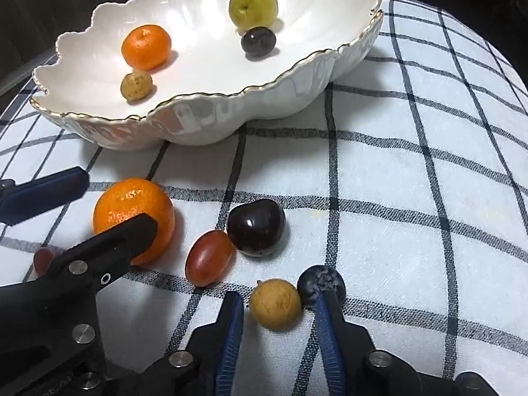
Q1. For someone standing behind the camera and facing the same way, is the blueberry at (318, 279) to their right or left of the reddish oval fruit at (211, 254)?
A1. right

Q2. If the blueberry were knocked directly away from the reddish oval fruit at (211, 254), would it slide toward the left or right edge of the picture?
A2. right

